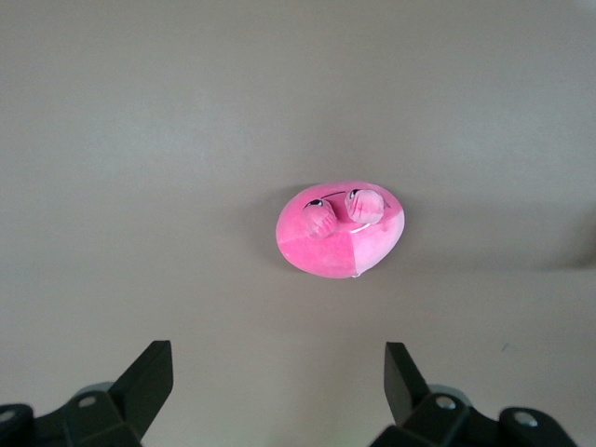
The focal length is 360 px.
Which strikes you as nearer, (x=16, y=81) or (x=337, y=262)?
(x=337, y=262)

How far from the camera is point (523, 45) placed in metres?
0.569

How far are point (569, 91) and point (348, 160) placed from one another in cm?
37.3

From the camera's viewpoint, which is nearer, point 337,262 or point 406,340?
point 337,262

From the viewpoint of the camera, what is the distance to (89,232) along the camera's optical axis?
61.8 centimetres

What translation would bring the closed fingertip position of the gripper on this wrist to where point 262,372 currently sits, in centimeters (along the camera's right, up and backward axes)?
(-6.1, -20.2, -49.4)

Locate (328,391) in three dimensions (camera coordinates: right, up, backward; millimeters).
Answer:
(50, -303, -665)

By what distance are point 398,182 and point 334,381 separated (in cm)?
37.7

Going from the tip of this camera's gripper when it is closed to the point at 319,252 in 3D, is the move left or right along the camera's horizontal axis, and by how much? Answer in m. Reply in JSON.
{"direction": "right", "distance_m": 0.036}

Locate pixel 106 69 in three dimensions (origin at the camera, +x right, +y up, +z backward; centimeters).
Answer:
(-31.3, 25.5, -57.6)

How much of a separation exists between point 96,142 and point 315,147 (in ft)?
1.191

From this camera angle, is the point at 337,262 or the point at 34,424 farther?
the point at 337,262

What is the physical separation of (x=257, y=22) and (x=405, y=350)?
56.9 cm

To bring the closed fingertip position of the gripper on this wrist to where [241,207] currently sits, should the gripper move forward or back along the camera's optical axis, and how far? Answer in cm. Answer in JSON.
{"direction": "forward", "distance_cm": 44.6}

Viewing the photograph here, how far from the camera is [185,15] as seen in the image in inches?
22.17

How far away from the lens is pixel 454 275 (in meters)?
0.629

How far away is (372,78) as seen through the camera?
0.577 meters

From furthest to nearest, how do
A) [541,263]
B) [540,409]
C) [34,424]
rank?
[540,409] > [541,263] > [34,424]

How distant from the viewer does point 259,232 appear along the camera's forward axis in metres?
0.617

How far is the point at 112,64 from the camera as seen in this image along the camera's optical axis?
22.63 inches

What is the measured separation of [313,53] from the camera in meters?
0.572

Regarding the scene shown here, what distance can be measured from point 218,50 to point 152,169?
0.725 ft

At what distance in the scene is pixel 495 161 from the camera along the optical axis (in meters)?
0.598

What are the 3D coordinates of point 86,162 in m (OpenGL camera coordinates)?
(-0.360, 0.109, -0.599)

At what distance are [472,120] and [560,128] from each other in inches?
5.77

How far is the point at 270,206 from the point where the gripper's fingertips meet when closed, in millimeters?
458

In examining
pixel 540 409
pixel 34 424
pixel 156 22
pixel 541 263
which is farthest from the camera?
pixel 540 409
